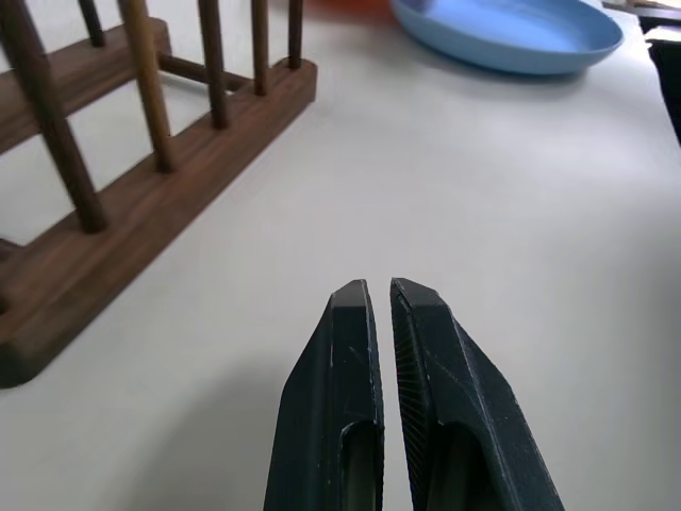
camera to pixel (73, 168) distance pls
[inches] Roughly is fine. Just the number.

5

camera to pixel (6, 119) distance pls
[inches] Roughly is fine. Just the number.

7

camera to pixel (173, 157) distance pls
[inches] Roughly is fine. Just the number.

6

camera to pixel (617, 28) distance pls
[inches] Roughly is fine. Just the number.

13

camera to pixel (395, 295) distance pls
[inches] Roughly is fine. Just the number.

4

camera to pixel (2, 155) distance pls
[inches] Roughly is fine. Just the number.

7

